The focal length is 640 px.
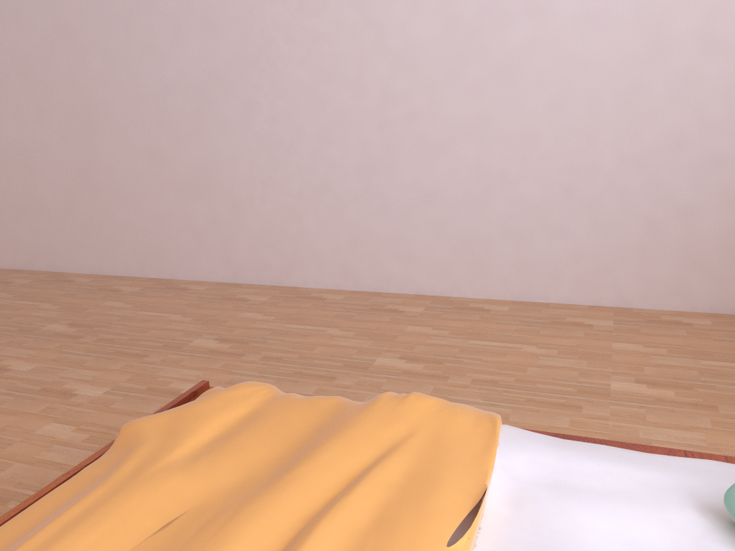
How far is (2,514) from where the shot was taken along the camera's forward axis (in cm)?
153

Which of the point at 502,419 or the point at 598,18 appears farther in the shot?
the point at 598,18

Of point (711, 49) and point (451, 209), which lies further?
point (451, 209)

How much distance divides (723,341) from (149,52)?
3.02 m

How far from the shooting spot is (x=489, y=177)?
114 inches

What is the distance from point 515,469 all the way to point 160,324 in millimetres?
2181

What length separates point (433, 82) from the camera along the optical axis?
2.87 meters

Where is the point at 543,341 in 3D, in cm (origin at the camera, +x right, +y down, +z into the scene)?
(68, 25, 247)

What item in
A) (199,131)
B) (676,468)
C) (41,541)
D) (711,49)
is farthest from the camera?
(199,131)

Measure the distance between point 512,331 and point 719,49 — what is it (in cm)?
134

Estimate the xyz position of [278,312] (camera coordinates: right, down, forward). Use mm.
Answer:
(-415, 173, 2982)

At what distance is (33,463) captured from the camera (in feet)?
5.76

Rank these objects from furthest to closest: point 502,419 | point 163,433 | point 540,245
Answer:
point 540,245, point 502,419, point 163,433

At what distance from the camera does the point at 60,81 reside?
362 centimetres

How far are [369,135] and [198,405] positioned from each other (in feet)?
6.60

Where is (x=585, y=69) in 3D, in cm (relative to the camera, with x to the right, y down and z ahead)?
(90, -85, 263)

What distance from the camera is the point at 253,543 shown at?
870 mm

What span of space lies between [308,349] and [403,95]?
1.26 meters

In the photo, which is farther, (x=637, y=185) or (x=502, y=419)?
(x=637, y=185)

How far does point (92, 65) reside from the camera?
3.51 metres

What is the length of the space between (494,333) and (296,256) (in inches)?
48.4

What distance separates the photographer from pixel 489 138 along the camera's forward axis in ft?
9.31

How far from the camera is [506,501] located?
3.28 feet
